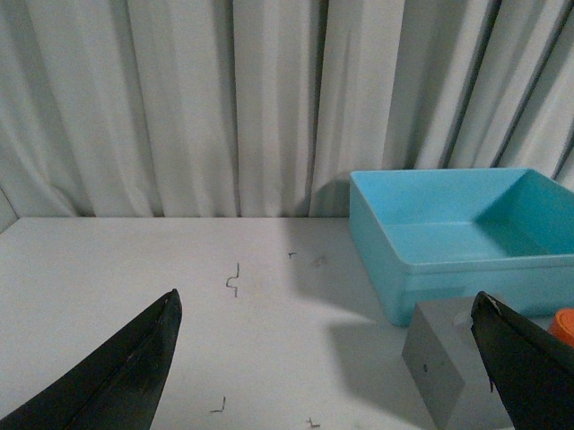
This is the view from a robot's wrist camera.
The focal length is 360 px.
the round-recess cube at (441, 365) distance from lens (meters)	0.312
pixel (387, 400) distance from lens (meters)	0.350
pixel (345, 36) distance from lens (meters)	0.465
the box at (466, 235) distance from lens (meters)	0.606
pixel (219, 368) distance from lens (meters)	0.380
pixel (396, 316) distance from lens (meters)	0.424
